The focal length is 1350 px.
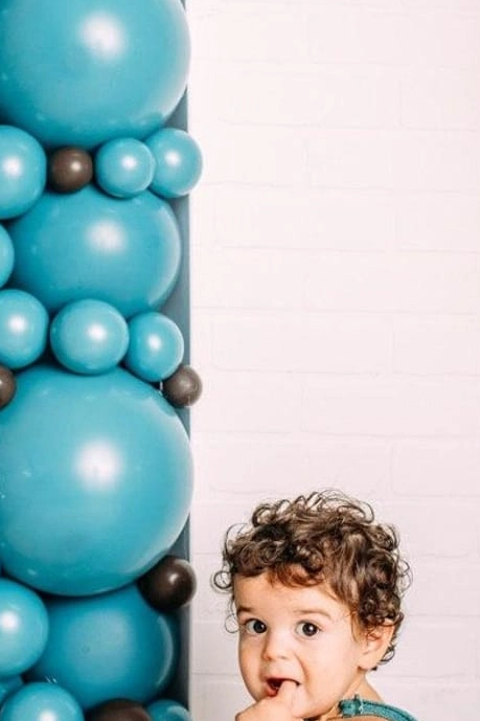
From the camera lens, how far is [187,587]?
1755mm

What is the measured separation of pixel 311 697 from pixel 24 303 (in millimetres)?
576

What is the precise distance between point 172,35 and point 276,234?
476mm

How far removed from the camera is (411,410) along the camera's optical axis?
2.12 meters

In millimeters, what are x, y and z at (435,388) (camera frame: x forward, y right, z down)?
(2123, 302, 44)

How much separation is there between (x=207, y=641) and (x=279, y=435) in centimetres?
34

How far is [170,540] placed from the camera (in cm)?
170

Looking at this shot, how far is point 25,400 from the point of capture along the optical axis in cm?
164

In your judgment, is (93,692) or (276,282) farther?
(276,282)

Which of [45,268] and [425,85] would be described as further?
[425,85]

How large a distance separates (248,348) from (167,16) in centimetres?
58

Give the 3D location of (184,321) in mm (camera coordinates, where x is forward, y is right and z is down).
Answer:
(1836, -76, -52)

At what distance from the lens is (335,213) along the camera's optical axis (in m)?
2.10

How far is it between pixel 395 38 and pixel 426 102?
108mm

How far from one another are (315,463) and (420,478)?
6.6 inches

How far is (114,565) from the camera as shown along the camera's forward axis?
1.64 meters

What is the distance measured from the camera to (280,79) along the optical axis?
209cm

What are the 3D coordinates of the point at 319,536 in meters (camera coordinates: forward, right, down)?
(1.57, 0.09, 0.20)

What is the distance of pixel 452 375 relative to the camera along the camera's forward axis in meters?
2.13

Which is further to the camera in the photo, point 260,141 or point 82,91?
point 260,141

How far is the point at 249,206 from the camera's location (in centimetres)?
208
